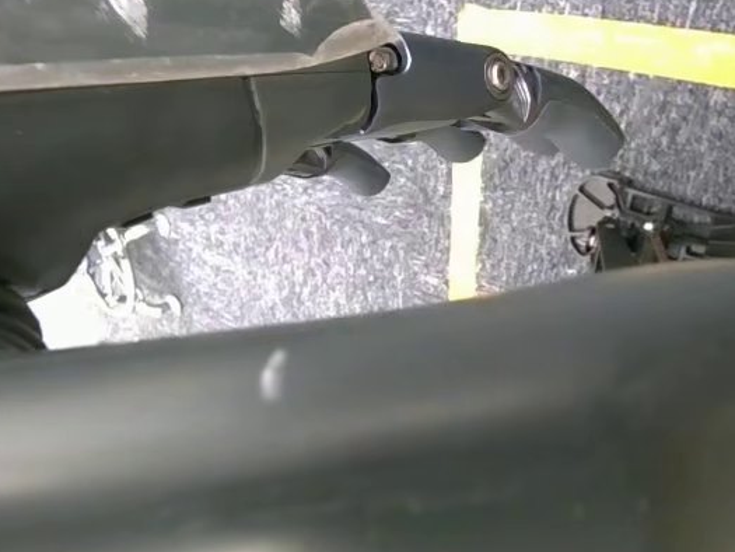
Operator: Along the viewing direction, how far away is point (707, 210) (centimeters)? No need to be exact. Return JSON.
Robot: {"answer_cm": 34}
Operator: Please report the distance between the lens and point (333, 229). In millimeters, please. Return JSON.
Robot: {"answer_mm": 576}
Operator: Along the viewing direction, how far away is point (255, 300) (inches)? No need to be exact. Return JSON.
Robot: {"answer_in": 27}
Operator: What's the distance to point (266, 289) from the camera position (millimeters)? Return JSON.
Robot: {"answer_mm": 675}
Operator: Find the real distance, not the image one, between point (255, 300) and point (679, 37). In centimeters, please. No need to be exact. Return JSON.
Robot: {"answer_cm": 50}
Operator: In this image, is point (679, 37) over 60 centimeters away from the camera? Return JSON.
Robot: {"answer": false}
